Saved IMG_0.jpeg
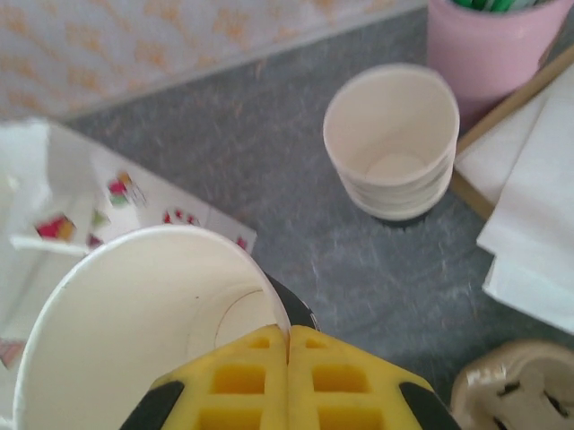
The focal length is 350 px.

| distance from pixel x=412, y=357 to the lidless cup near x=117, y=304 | 30.3 cm |
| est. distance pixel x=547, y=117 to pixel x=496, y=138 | 4.9 cm |
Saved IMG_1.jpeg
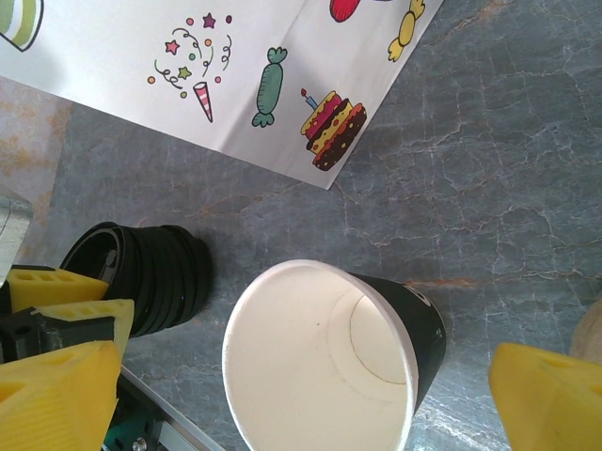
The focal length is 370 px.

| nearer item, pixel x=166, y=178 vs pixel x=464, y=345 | Pixel x=464, y=345 |
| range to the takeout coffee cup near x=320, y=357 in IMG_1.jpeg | 21.1 cm |
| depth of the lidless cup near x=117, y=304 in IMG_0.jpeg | 12.5 cm |
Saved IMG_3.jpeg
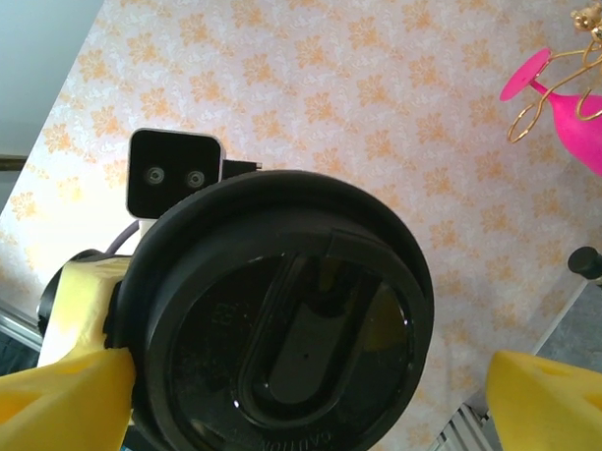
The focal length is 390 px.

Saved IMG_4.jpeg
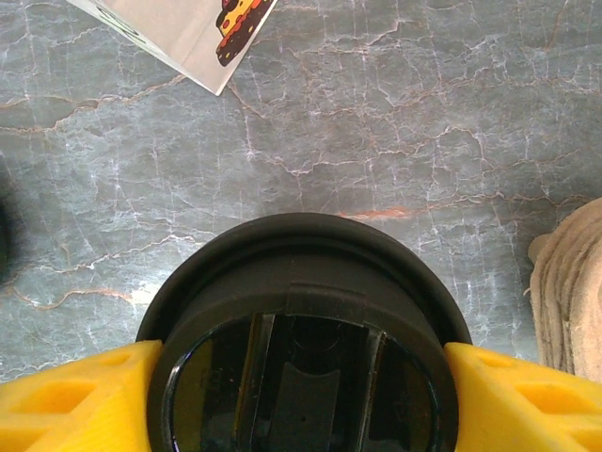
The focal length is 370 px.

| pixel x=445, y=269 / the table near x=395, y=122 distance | 8.3 cm |
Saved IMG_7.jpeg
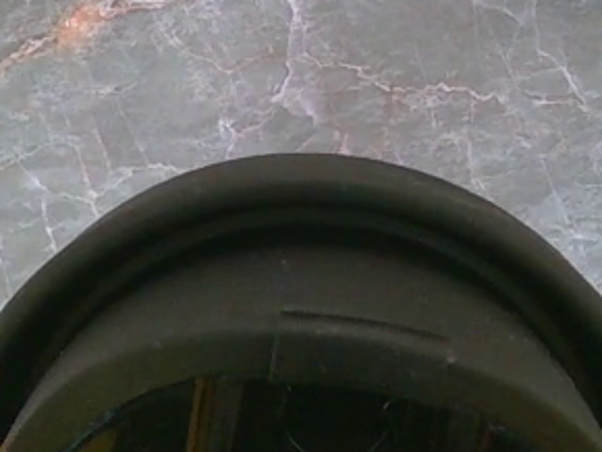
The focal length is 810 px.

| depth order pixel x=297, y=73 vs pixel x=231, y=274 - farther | Pixel x=297, y=73 |
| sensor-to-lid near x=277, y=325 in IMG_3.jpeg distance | 9.0 cm |
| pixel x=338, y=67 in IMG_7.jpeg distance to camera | 23.3 cm |
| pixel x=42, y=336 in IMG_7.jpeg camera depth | 9.6 cm |
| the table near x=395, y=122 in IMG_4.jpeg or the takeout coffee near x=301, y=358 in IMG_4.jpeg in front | The takeout coffee |
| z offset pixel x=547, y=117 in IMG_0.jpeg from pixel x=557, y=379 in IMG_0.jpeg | 7.1 cm |
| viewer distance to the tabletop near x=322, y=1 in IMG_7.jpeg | 23.2 cm |
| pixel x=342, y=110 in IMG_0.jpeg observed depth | 24.8 cm |
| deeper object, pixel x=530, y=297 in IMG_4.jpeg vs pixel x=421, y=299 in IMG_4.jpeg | Pixel x=530, y=297 in IMG_4.jpeg |
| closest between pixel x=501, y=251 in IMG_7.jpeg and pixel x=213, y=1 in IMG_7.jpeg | Pixel x=501, y=251 in IMG_7.jpeg |
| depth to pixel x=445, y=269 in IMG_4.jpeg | 19.9 cm |
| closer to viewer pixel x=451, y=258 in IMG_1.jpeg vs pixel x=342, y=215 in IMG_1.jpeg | Pixel x=451, y=258 in IMG_1.jpeg |
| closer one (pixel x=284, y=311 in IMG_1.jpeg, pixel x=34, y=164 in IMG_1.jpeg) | Pixel x=284, y=311 in IMG_1.jpeg |
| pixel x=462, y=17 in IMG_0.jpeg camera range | 26.4 cm |
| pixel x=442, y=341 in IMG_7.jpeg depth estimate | 7.5 cm |
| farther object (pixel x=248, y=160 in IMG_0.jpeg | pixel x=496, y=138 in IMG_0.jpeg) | Pixel x=248, y=160 in IMG_0.jpeg |
